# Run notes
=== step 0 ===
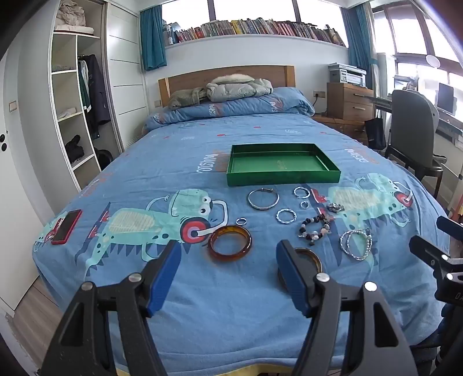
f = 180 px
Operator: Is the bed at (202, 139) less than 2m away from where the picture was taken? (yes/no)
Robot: Yes.
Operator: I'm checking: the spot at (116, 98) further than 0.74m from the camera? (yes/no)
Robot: Yes.
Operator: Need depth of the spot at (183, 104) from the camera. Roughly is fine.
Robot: 1.4m.
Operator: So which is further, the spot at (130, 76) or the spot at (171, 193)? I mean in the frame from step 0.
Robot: The spot at (130, 76).
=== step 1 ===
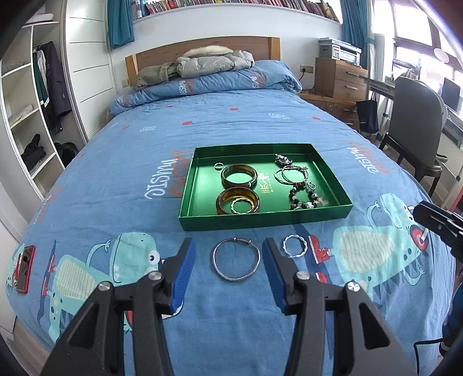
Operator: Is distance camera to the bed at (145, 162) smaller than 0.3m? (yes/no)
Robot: No.
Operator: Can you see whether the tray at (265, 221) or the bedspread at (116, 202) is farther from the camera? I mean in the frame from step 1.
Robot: The bedspread.
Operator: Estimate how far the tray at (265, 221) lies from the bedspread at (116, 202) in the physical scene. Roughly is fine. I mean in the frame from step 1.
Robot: 0.3m.
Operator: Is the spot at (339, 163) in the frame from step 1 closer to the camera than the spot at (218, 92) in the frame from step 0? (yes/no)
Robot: Yes.
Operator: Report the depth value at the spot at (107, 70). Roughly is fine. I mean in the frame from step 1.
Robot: 1.2m.
